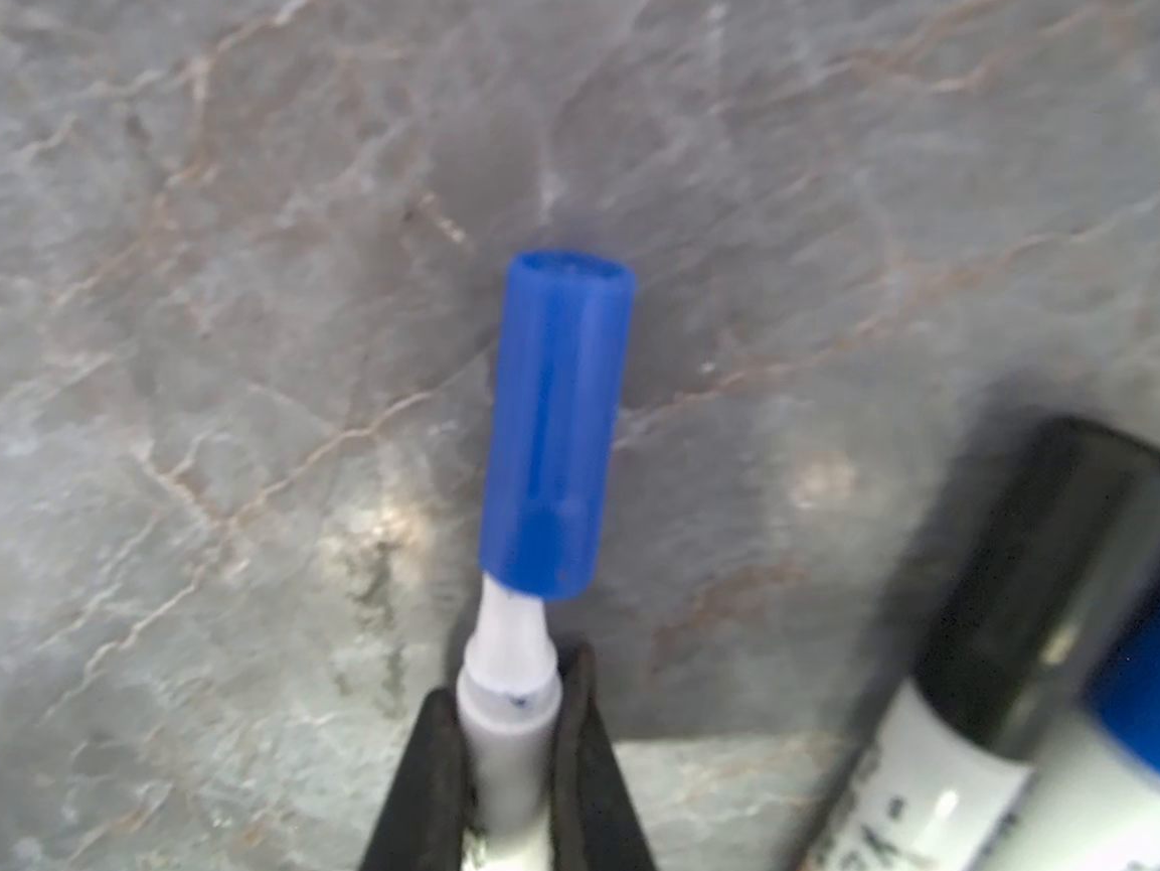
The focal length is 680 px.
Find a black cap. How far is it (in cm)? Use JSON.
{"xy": [1063, 566], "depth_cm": 7.0}
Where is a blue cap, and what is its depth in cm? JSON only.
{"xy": [566, 293], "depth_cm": 6.6}
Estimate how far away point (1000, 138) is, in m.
0.07
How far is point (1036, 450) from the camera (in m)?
0.07
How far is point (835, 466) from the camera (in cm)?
8.0
